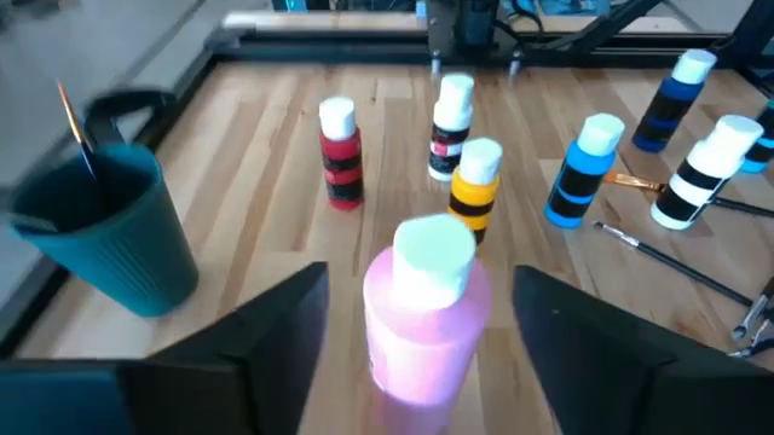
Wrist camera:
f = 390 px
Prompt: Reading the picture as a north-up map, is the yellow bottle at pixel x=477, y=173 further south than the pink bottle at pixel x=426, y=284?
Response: no

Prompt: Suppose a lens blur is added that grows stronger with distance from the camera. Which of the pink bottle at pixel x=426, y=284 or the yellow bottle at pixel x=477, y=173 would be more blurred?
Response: the yellow bottle

